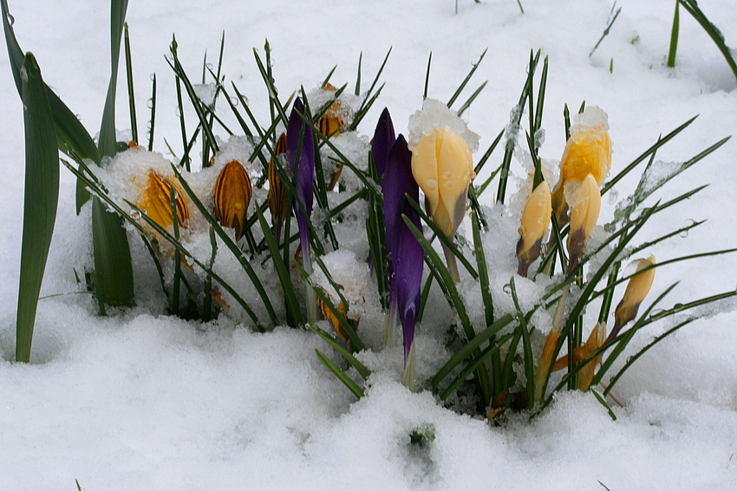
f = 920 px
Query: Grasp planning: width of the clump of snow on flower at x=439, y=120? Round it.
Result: ~2 centimetres.
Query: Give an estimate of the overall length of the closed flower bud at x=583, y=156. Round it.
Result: ~4 centimetres.
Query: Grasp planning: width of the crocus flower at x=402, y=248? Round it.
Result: ~1 centimetre.
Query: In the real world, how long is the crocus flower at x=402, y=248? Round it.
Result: ~8 centimetres.
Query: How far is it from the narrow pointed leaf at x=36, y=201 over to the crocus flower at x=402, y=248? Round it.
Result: ~12 centimetres.
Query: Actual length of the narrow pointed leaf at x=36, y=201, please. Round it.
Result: ~10 centimetres.
